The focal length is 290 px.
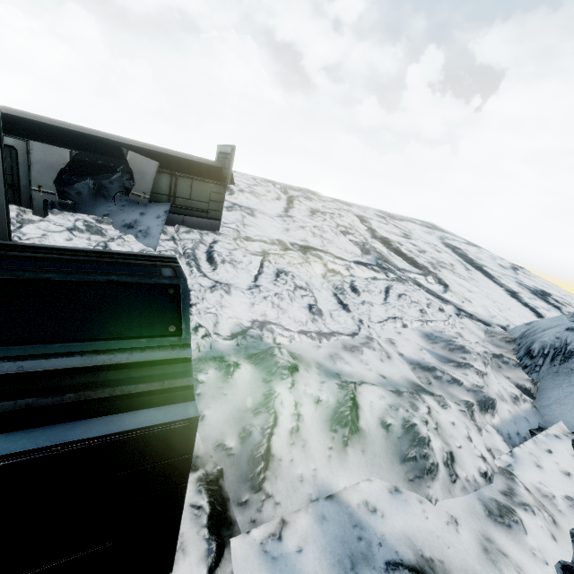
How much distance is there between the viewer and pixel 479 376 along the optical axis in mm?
10023

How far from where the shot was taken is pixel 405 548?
484cm

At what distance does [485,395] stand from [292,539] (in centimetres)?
752

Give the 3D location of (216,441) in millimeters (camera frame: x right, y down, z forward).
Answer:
(-1362, 2992, 5551)

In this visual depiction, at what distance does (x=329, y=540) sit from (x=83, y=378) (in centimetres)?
468

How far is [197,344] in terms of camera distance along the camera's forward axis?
769 centimetres

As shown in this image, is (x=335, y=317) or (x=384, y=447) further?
(x=335, y=317)

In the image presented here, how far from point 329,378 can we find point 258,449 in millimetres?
2915

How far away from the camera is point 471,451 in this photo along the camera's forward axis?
23.0ft

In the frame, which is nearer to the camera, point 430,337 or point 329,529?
point 329,529

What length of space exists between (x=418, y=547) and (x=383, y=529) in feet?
1.97

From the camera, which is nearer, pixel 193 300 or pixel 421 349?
pixel 193 300

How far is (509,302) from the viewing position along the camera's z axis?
70.1 feet

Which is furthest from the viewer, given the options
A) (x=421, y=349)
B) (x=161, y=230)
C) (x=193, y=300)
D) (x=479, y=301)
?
(x=479, y=301)

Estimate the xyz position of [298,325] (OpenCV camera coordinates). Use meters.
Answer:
(0.40, 1.35, 10.17)

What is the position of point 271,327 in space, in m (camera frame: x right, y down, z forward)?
(-0.50, 1.30, 9.12)

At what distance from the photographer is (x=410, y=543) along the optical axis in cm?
493

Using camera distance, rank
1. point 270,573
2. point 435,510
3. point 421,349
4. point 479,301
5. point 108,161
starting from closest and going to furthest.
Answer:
1. point 270,573
2. point 435,510
3. point 421,349
4. point 108,161
5. point 479,301

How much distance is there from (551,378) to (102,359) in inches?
582

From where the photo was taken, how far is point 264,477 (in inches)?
202

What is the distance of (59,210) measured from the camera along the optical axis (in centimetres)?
1202

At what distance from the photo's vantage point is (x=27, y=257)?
9.64 ft

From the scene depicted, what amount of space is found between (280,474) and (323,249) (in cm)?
1412
